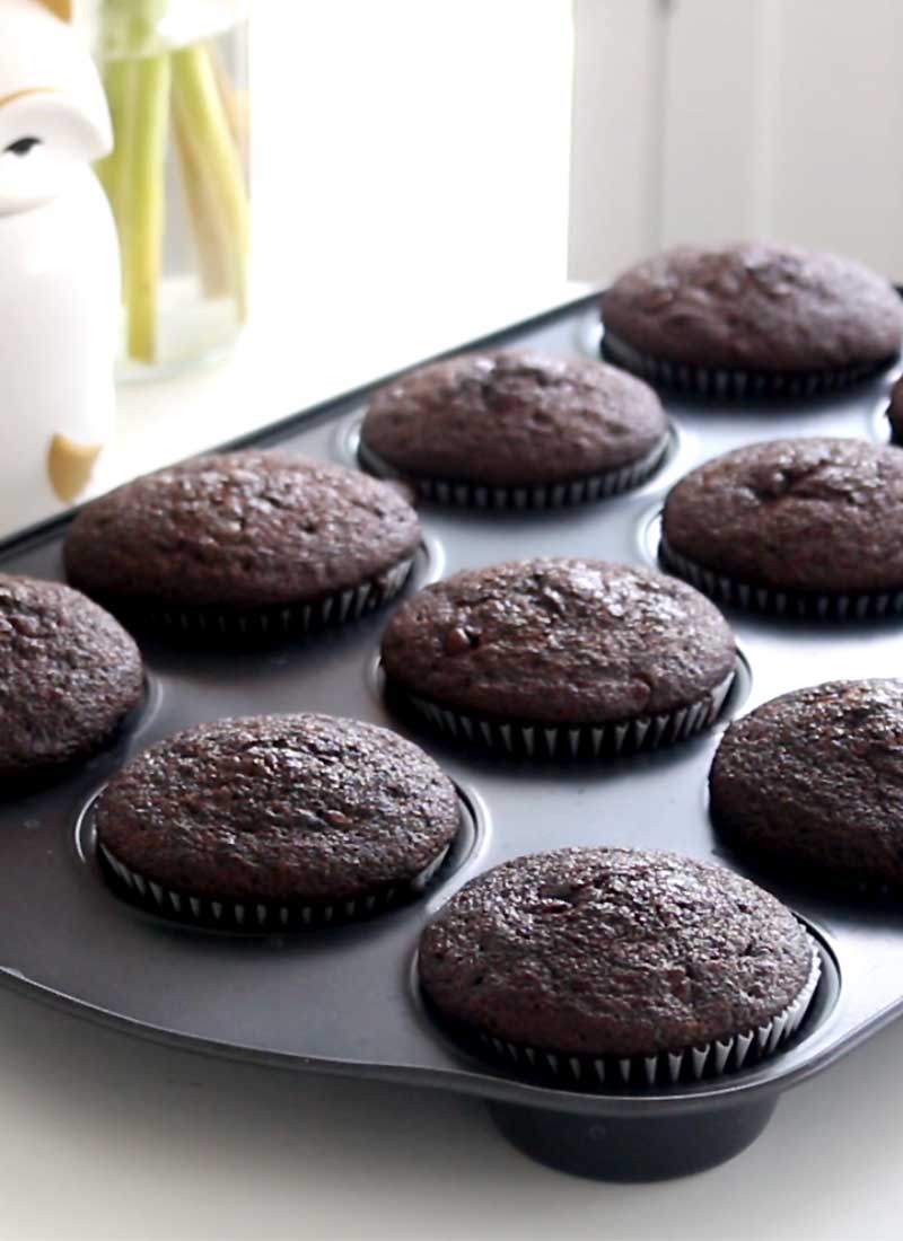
> Has the green stem in jar at 145,199 got more than 400 mm of space between it and the camera?
A. No
B. Yes
B
> Which of the two, the point at 408,941 or the point at 297,64, is further from the camera?
A. the point at 297,64
B. the point at 408,941
A
> More than 300 mm between the camera and the black paper cupcake liner at 650,1065?
A. No
B. Yes
B
> Where along the depth axis is the chocolate cupcake at 616,967, counting from the camera?
A. 595 mm
B. 148 mm
C. 297 mm
D. 1193 mm
A
